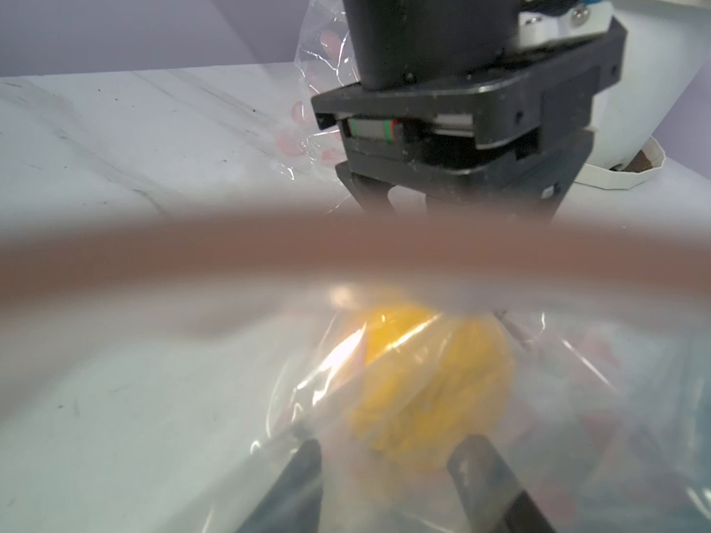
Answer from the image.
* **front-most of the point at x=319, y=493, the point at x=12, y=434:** The point at x=319, y=493
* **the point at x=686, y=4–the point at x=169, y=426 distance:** 36.9 centimetres
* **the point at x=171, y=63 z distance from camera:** 44.7 centimetres
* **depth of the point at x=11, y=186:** 24.6 centimetres
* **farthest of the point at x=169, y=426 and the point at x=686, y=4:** The point at x=686, y=4
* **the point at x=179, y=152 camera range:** 28.6 centimetres
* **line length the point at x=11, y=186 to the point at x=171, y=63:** 27.7 centimetres
